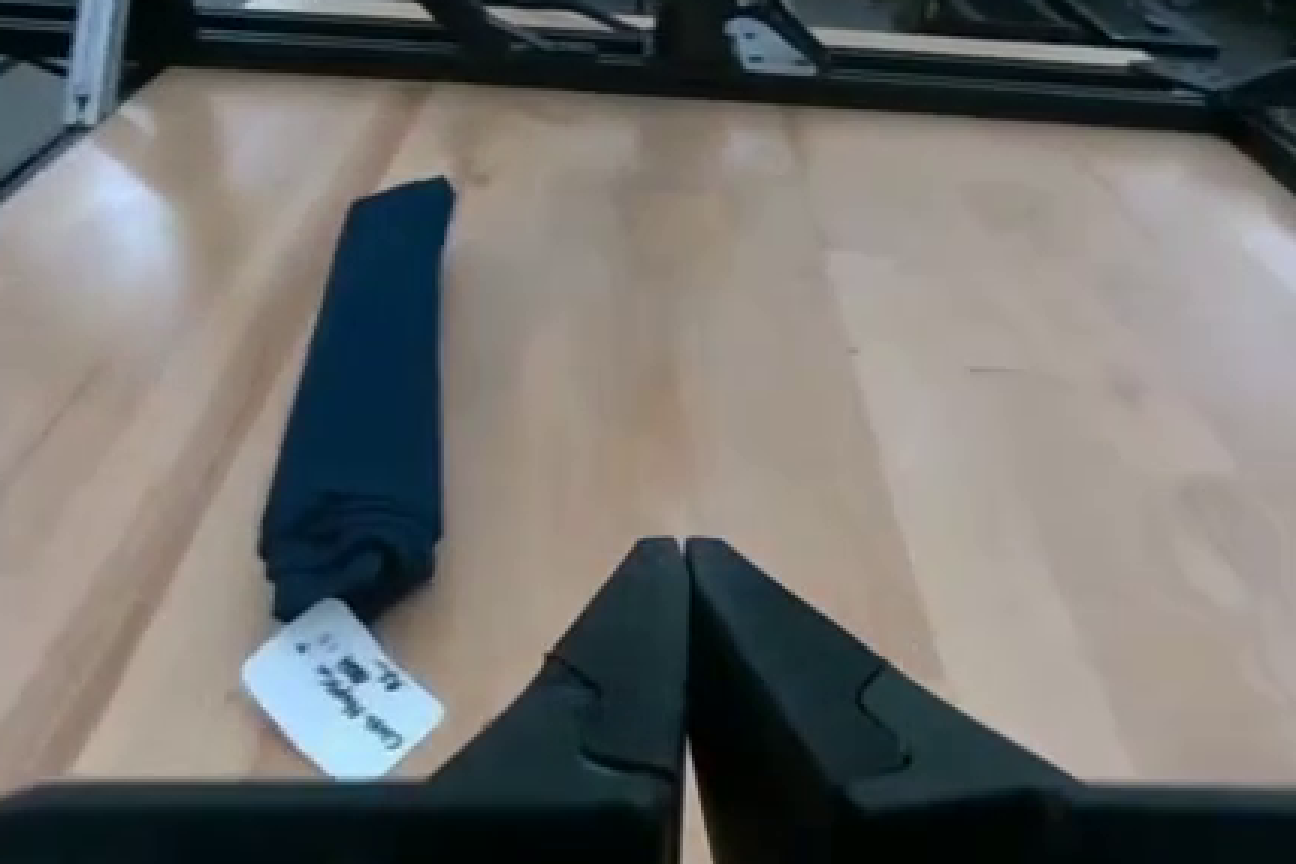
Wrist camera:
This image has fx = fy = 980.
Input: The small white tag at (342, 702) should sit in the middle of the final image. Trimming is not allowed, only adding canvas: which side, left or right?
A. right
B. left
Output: B
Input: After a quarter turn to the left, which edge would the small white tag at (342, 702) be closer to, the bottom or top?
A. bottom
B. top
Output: A
